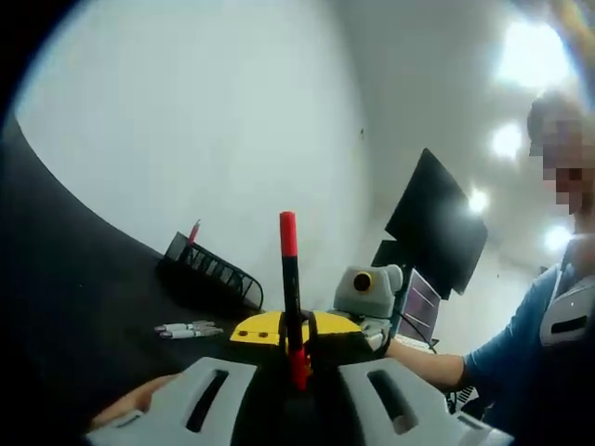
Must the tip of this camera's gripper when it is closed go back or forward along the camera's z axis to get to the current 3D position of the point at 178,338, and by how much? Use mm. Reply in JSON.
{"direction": "forward", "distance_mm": 38}

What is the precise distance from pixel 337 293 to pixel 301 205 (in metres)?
0.843

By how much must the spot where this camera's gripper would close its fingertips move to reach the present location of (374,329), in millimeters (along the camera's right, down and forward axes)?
(80, 63, 52)

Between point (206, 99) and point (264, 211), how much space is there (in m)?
0.516

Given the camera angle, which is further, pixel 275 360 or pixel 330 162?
pixel 330 162

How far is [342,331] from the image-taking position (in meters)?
0.083

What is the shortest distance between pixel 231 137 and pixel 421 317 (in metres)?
0.931

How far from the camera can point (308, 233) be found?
1215mm

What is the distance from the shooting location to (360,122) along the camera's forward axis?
1.485 meters

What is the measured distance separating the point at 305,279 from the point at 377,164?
56.64 inches

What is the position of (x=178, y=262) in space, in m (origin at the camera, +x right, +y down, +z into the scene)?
(-0.229, 0.075, 0.311)

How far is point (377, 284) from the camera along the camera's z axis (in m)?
0.221

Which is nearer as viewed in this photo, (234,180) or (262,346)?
(262,346)

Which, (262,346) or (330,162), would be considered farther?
(330,162)

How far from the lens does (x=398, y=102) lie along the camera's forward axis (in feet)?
4.300

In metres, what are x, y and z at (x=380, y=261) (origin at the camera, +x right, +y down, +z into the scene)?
(0.527, 0.259, 1.214)

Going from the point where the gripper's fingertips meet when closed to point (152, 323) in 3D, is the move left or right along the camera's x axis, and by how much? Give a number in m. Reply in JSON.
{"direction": "left", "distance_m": 0.166}

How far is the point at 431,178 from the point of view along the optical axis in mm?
599

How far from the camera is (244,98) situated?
57.1 centimetres

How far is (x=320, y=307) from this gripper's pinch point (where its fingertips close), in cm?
188.8

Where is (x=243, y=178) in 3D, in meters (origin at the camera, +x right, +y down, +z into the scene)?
(-0.217, -0.163, 0.697)

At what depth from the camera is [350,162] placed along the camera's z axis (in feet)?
4.877

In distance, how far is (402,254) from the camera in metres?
1.127

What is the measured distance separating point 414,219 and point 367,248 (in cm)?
189.7

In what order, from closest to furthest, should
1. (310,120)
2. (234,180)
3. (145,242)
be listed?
1. (145,242)
2. (234,180)
3. (310,120)

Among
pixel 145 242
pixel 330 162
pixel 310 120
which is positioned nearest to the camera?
pixel 145 242

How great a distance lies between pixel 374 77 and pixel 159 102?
64.45 inches
